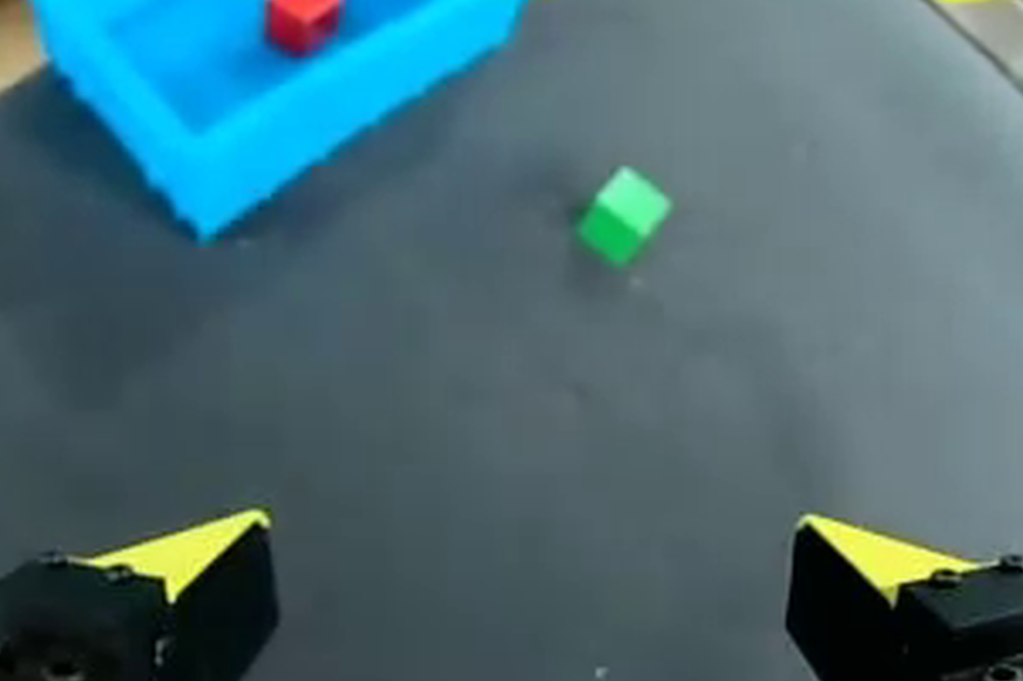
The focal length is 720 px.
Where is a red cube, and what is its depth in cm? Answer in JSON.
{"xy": [303, 8], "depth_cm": 34.1}
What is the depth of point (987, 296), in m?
0.462
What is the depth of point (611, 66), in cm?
44.1
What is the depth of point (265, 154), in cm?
28.5
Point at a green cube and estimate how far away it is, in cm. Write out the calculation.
Position in the image: (631, 204)
Edges: (597, 249), (650, 183)
Apparent size = sqrt((650 - 597)^2 + (249 - 183)^2) = 85 px
Physical size ≈ 4.2 cm
Depth = focal length * physical size / apparent size = 720 * 4.2 / 85 = 35.6 cm
